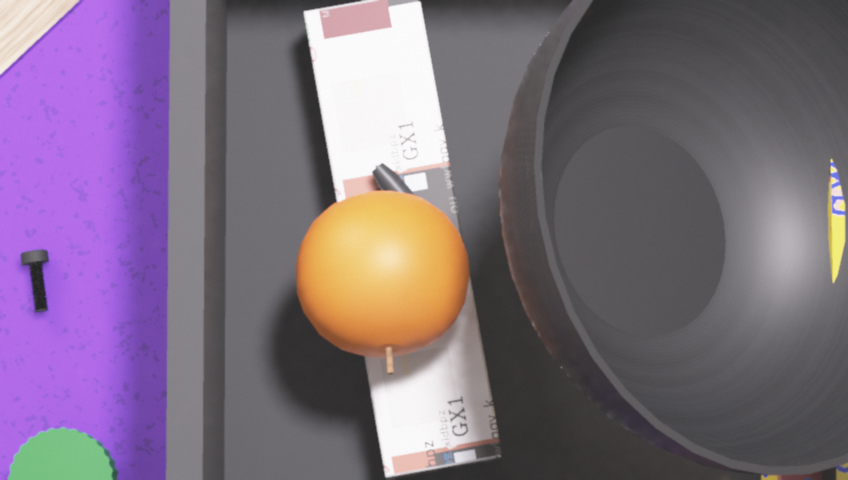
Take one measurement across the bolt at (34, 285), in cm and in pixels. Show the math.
True span ≈ 2.3 cm
Edges: (34, 250), (34, 307)
Span in the image = 307 - 250 = 57 px
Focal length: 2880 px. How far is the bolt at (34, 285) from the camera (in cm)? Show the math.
Distance from the camera = focal length * true span / span in the image = 2880 * 2.3 / 57 = 116.2 cm
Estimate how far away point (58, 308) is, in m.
1.178
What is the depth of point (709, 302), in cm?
108.4
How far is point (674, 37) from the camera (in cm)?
107.2
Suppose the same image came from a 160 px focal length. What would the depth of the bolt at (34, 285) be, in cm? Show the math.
Distance from the camera = focal length * true span / span in the image = 160 * 2.3 / 57 = 6.5 cm
